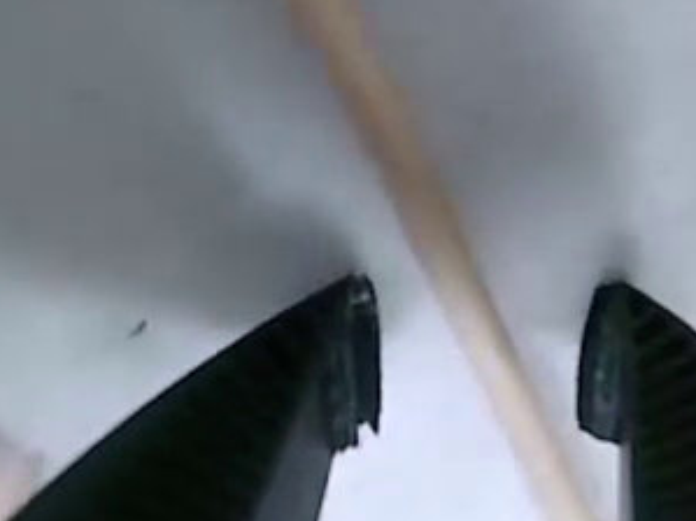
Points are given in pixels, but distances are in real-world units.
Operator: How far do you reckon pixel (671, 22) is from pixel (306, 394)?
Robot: Around 5.8 centimeters, point to point.
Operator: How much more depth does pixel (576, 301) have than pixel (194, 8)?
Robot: My estimate is 2.4 centimeters.
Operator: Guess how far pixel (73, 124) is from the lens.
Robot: 12.1 centimeters or so.
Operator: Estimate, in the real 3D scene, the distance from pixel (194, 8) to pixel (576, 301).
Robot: About 6.2 centimeters.
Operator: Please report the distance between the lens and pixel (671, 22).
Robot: That's 11.8 centimeters.
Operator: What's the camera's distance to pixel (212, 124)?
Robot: Somewhere near 12.2 centimeters.
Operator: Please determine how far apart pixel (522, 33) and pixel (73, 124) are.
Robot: Roughly 5.2 centimeters in a straight line.
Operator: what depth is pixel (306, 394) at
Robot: About 11.2 centimeters.
